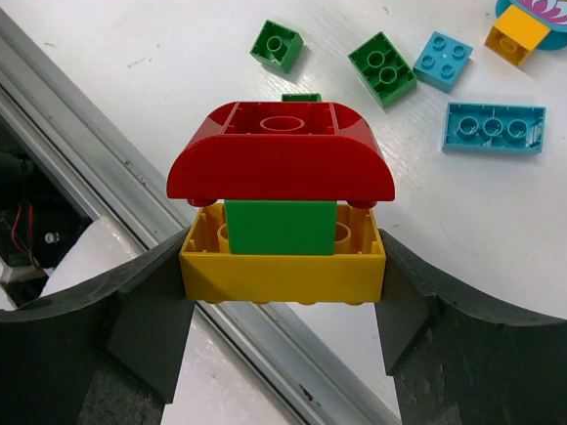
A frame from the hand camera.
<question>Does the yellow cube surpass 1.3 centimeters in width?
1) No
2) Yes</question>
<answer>2</answer>
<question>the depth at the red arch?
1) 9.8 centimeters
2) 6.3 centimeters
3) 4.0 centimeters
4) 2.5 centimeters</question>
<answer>1</answer>
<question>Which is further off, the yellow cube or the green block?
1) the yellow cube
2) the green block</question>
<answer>1</answer>
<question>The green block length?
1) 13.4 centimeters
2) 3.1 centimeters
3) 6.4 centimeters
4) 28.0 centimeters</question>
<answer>2</answer>
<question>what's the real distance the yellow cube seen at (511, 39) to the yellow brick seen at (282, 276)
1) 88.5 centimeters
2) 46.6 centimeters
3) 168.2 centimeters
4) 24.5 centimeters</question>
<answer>4</answer>
